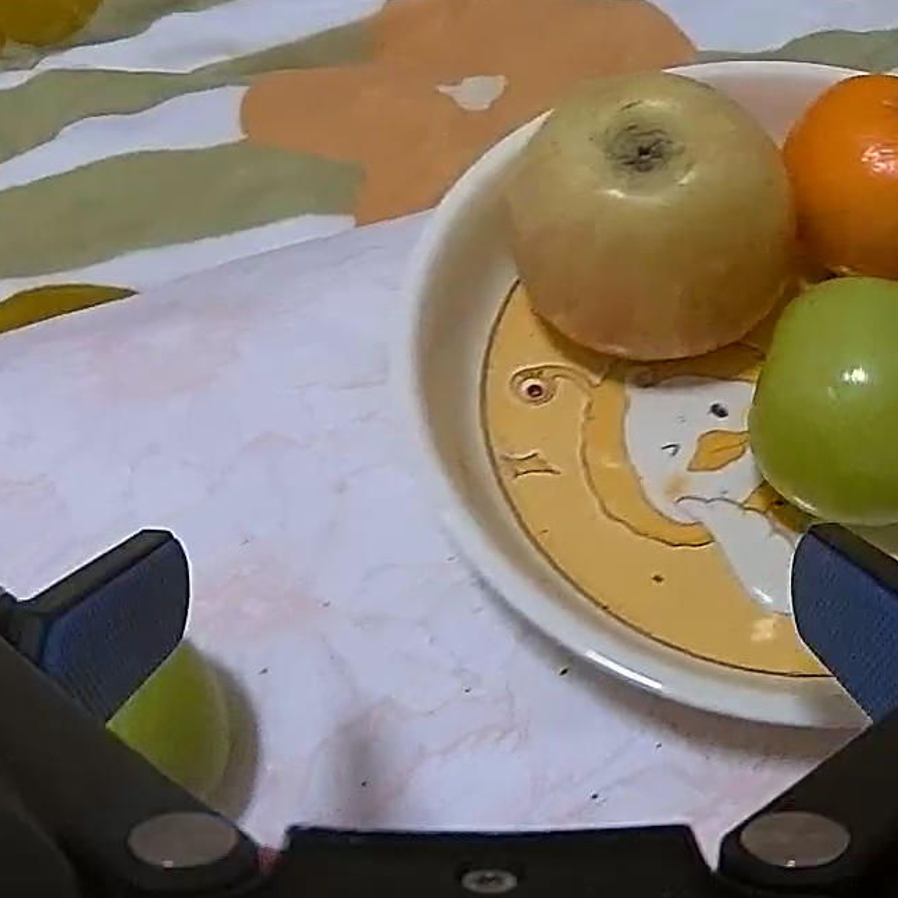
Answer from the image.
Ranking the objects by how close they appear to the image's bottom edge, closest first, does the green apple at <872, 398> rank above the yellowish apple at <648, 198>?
yes
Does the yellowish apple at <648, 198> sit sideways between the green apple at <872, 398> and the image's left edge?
yes
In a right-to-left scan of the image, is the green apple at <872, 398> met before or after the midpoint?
before
